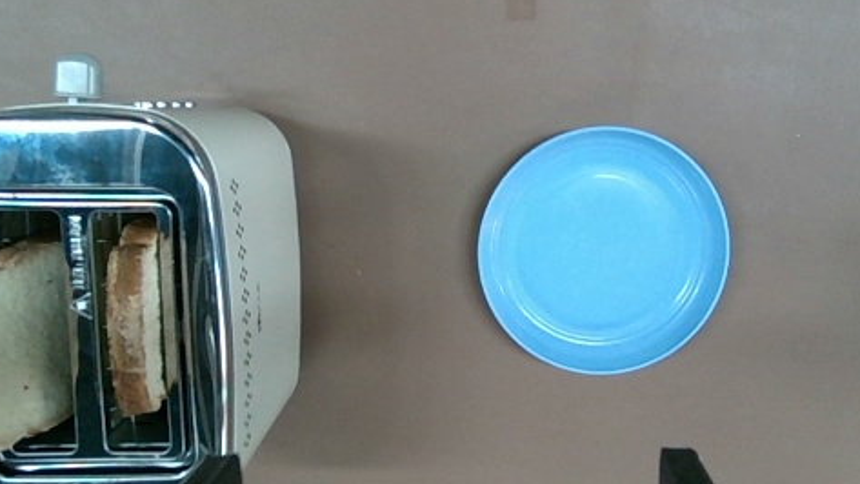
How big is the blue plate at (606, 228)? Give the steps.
Physical size ≈ 19.8 cm
Opposite edges: (479, 251), (728, 251)
Apparent size = 728 − 479 = 249 px
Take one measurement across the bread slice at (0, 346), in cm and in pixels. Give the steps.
Physical size ≈ 10.3 cm
Opposite edges: (0, 252), (0, 450)
Apparent size = 450 − 252 = 198 px
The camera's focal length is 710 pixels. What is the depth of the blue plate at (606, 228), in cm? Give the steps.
Depth = focal length × physical size / apparent size = 710 × 19.8 / 249 = 56.5 cm
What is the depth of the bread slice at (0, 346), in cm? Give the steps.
Depth = focal length × physical size / apparent size = 710 × 10.3 / 198 = 36.9 cm
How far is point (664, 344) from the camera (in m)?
0.569
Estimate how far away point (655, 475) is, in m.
0.604
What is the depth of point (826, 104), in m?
0.564
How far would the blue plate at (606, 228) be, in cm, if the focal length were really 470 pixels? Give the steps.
Depth = focal length × physical size / apparent size = 470 × 19.8 / 249 = 37.4 cm
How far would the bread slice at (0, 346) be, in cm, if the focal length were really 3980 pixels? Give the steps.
Depth = focal length × physical size / apparent size = 3980 × 10.3 / 198 = 207.0 cm
